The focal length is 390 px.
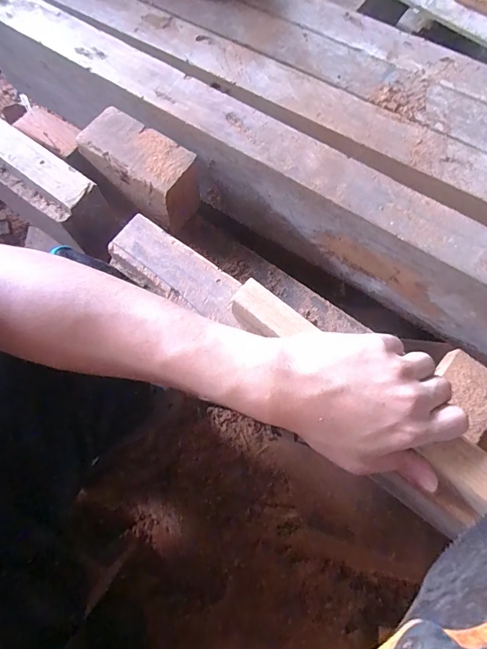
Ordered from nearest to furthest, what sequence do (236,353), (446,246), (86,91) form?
1. (236,353)
2. (446,246)
3. (86,91)

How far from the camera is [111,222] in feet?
1.369

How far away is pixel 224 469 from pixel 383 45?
2.055 ft

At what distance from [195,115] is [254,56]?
3.80 inches

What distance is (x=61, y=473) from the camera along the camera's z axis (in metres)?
0.637

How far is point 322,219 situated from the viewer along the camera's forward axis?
1.264ft

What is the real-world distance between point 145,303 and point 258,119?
240mm

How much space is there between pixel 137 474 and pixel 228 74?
1.992 ft

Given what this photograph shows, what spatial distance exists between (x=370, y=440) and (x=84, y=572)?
582 mm

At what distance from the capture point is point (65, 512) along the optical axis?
634 mm

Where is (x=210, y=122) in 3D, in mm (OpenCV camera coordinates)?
(-33, -200, 367)

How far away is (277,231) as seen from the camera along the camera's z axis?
459 millimetres

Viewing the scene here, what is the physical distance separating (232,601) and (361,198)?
60.4cm

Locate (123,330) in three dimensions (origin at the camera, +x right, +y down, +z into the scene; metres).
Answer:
(-0.076, 0.004, 0.243)

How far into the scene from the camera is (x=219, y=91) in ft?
1.253

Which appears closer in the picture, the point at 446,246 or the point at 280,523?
the point at 446,246

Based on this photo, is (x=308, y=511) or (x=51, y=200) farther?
(x=308, y=511)

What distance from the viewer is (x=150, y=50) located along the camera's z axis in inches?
15.78

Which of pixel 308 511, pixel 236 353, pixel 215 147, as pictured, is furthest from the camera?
pixel 308 511

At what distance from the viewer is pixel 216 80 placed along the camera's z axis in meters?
0.385

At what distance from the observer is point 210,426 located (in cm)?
66.8

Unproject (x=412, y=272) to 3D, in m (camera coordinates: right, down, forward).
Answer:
(0.163, -0.052, 0.376)

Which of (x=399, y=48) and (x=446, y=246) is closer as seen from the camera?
(x=446, y=246)
